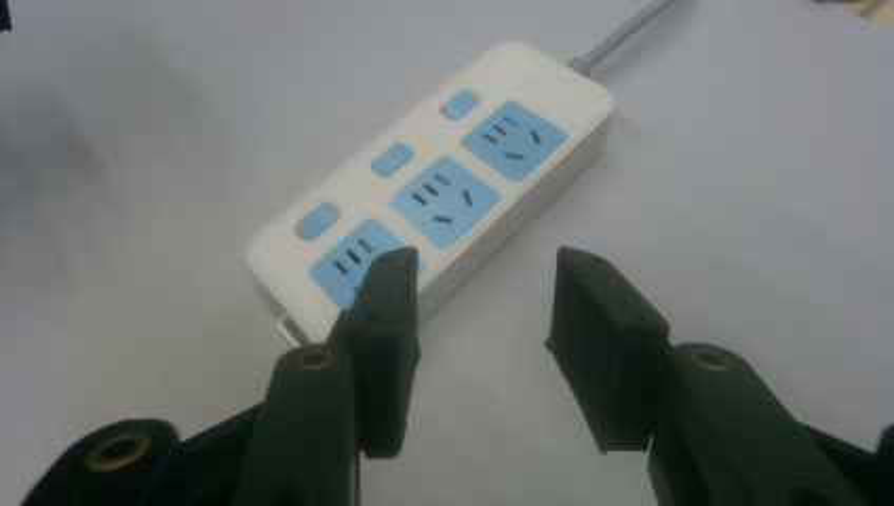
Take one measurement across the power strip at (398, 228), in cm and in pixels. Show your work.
True size ≈ 16.5 cm
Edge pixels: (289, 315), (587, 80)
Size in the image = sqrt((587 - 289)^2 + (315 - 80)^2) = 380 px
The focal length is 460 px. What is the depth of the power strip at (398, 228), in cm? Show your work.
Distance = focal length * true size / size in the image = 460 * 16.5 / 380 = 20.0 cm
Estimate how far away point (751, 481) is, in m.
0.049
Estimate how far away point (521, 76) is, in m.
0.215
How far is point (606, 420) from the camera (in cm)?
7.8
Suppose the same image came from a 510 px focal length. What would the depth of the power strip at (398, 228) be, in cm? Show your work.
Distance = focal length * true size / size in the image = 510 * 16.5 / 380 = 22.1 cm
